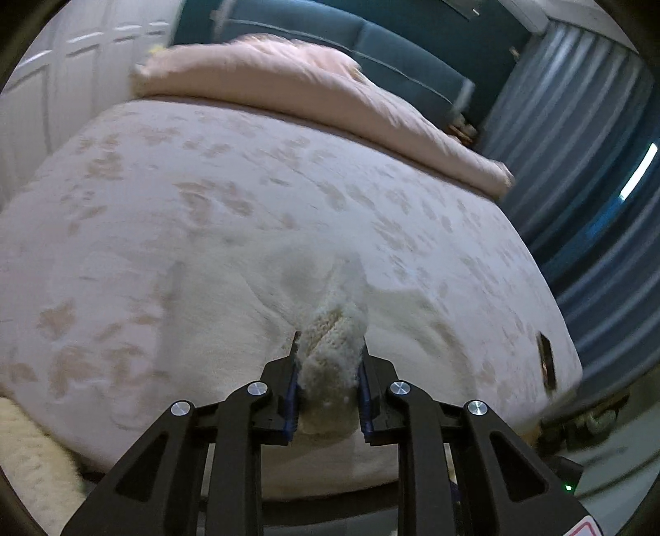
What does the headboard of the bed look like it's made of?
It looks padded and upholstered, in smooth leather-like material or fabric.

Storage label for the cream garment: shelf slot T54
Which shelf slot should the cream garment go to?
Slot T54

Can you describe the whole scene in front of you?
I'm looking at a bed with a pale, patterned cover, a rolled pink bundle of bedding near the headboard, and a fluffy cream fabric item held up by my gripper. A small dark object lies near the right edge of the bed. Blue-grey curtains hang on the right, and white panelled doors are on the left.

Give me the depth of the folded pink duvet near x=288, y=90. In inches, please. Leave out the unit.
25.0

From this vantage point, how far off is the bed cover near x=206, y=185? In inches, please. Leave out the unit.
14.6

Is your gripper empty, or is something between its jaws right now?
Something is between the jaws: a bunched-up piece of fluffy cream fabric.

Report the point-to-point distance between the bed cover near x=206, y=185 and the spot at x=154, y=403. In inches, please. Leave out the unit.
13.4

